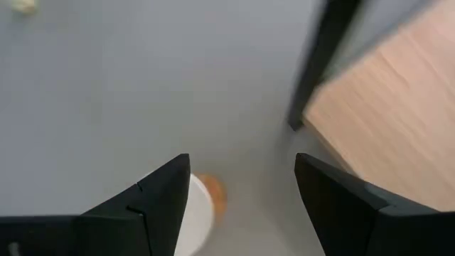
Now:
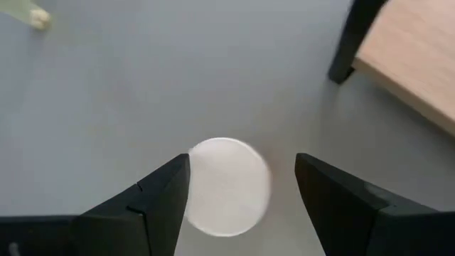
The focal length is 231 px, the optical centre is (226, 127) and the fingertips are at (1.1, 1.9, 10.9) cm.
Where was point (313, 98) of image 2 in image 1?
[269, 138]
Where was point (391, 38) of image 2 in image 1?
[335, 107]
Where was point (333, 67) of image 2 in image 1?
[290, 115]
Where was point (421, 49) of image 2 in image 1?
[357, 123]
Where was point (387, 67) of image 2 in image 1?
[327, 132]
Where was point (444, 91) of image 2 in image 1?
[366, 162]
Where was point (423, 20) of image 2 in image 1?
[362, 99]
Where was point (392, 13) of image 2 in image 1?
[341, 87]
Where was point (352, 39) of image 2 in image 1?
[303, 94]
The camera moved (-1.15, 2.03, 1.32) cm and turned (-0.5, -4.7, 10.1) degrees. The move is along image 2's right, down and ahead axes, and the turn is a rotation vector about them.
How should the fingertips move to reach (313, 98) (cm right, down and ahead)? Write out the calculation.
Same point in image 1: (269, 138)
Lens distortion: small
Without the rotation = (269, 138) rotated by (0.5, 4.7, -10.1) degrees = (290, 127)
Parallax in y = 127 - 98 = 29 px
Pixels from centre = 127 - 127 = 0 px
Depth = (focal length * move down - pixels from centre * move ahead) / parallax = (231 * 2.03 - 0 * 1.32) / 29 = (468.93 - 0) / 29 = 468.93 / 29 = 16.2 cm
Right of the camera = (x - centre x) * depth / focal length = (313 - 226) * 16.2 / 231 = 6.1 cm
Down from the camera = (y - centre y) * depth / focal length = (98 - 127) * 16.2 / 231 = -2.0 cm
Offset = (right, down, depth) - fingertips = (6.1, -2.0, 16.2) - (1.1, 1.9, 10.9) = (5.0, -3.9, 5.3) cm
If I closed now, would that point be between the fingertips? no
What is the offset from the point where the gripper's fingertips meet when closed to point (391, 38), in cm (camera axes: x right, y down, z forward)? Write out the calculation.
Same point in image 1: (335, 107)
Lens distortion: small
Without the rotation = (335, 107) rotated by (0.5, 4.7, -10.1) degrees = (353, 83)
Parallax in y = 83 - 38 = 45 px
Pixels from centre = 83 - 127 = -44 px
Depth = (focal length * move down - pixels from centre * move ahead) / parallax = (231 * 2.03 - (-44) * 1.32) / 45 = (468.93 - (-58.08)) / 45 = 527.01 / 45 = 11.7 cm
Right of the camera ≈ 8.5 cm
Down from the camera ≈ -4.6 cm
Offset = (right, down, depth) - fingertips = (8.5, -4.6, 11.7) - (1.1, 1.9, 10.9) = (7.4, -6.5, 0.8) cm
If I closed now, would that point be between the fingertips? no
